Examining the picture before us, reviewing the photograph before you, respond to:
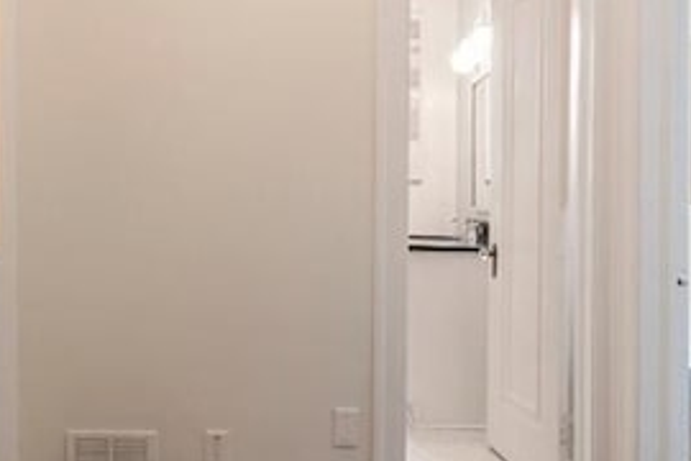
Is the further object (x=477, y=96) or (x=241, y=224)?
(x=477, y=96)

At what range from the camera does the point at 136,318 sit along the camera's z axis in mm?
2509

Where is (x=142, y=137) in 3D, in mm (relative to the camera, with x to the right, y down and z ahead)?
(-702, -318, 2492)

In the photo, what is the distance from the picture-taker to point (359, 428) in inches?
100

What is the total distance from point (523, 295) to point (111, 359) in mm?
1668

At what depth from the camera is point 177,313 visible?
8.25ft

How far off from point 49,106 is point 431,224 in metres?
2.87

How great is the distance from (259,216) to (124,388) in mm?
757

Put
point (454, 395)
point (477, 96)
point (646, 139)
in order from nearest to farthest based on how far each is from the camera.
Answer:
point (646, 139) < point (454, 395) < point (477, 96)

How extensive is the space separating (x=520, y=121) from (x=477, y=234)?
3.47ft

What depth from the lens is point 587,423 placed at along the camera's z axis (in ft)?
8.64

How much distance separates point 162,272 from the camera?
98.8 inches

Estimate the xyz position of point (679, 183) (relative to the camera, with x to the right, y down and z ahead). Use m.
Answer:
(1.04, -0.15, 2.44)

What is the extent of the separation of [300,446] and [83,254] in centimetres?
100

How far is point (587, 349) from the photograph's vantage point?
2.61 meters

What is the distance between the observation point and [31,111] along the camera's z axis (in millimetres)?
2457

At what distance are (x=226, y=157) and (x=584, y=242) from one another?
1267 millimetres

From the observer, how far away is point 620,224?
249 cm

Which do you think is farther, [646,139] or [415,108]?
[415,108]

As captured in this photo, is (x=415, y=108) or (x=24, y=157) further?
(x=415, y=108)

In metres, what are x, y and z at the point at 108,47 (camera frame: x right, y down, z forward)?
(-0.81, -0.62, 2.48)

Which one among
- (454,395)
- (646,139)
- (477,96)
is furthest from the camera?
(477,96)

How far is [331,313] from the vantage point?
2540mm
